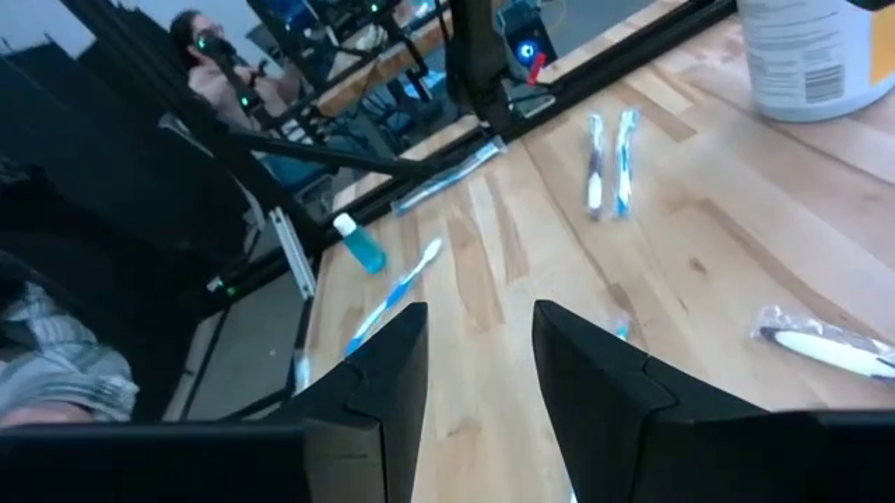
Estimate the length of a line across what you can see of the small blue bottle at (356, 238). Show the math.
Real size ~ 9.4 cm
Edge pixels: (337, 216), (381, 268)
Apparent size = sqrt((381 - 337)**2 + (268 - 216)**2) = 68 px
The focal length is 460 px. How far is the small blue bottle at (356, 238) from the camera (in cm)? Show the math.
Depth = focal length * real size / apparent size = 460 * 9.4 / 68 = 63.6 cm
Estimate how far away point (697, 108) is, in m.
0.516
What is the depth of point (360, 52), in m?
1.714
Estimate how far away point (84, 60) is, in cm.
282.8
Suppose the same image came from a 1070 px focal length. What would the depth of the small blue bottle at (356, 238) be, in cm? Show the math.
Depth = focal length * real size / apparent size = 1070 * 9.4 / 68 = 147.9 cm
